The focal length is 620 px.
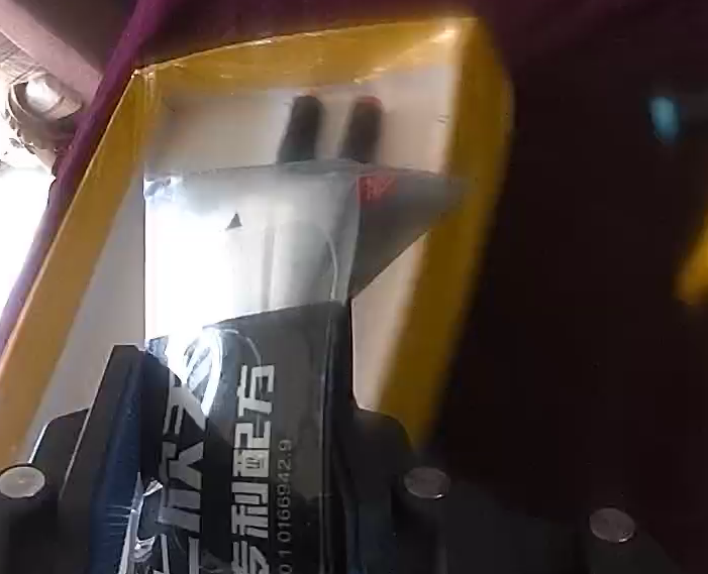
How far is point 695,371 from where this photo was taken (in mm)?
185

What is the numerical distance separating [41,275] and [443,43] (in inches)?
9.51

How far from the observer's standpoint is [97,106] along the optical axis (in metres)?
0.410

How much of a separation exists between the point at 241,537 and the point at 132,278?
0.273 m

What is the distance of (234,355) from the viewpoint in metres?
0.099

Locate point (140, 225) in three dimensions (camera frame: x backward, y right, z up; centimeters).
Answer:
(-34.5, -12.3, 3.5)

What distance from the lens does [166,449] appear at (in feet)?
0.323

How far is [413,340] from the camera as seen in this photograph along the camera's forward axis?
0.204 meters

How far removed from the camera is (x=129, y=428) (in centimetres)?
9.5

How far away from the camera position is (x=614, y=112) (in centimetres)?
23.0

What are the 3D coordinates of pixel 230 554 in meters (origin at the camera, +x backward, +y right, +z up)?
(-0.088, -0.017, -0.041)

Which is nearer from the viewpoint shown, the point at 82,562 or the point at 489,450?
the point at 82,562

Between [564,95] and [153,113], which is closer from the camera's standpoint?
[564,95]

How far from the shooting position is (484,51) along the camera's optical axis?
0.762ft

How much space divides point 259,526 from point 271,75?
10.54 inches

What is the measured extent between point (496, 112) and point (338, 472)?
0.610ft

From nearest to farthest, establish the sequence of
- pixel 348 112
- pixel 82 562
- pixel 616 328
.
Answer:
pixel 82 562
pixel 616 328
pixel 348 112

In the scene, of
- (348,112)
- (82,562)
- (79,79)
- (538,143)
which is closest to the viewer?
(82,562)

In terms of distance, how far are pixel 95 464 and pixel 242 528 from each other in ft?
0.079

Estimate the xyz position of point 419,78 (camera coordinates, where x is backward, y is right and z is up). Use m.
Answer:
(-0.260, 0.031, 0.089)

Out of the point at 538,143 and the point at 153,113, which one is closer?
the point at 538,143

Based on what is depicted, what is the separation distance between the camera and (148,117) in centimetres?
34.6
